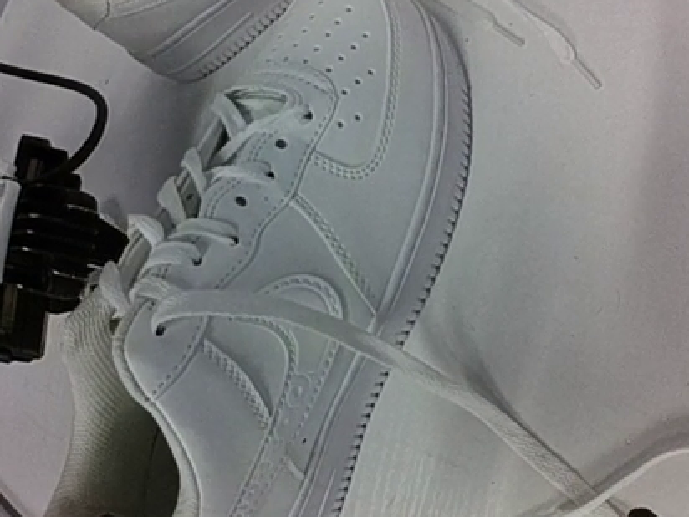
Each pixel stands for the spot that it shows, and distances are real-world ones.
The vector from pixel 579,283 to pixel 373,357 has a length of 0.081 meters.
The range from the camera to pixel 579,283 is 0.203 meters.
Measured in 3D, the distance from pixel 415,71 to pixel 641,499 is 0.181 meters.
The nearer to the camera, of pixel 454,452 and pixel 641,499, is pixel 641,499.
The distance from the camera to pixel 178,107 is 0.343 meters.
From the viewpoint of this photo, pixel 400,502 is 0.220 meters away.
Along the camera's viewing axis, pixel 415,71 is 0.215 meters out.
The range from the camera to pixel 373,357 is 0.199 meters.
